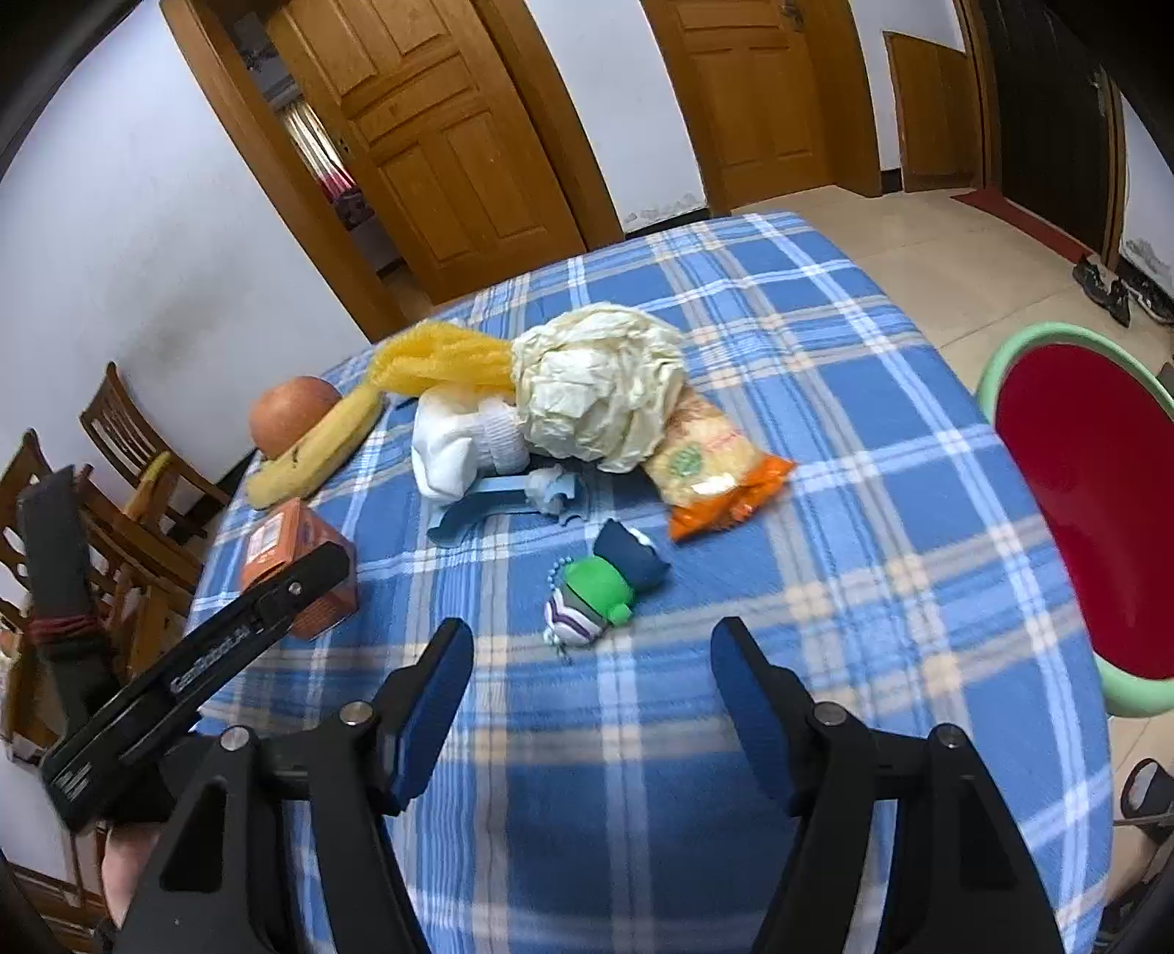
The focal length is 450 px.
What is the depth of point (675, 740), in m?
0.12
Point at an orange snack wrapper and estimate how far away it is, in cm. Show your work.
Pixel: (711, 478)
Endpoints: (657, 447), (752, 514)
Span in the image = √((752 - 657)² + (514 - 447)²) = 116 px
Physical span ≈ 4.1 cm
Distance = focal length × physical span / span in the image = 450 × 4.1 / 116 = 15.9 cm
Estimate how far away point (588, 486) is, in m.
0.19
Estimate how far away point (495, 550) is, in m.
0.19
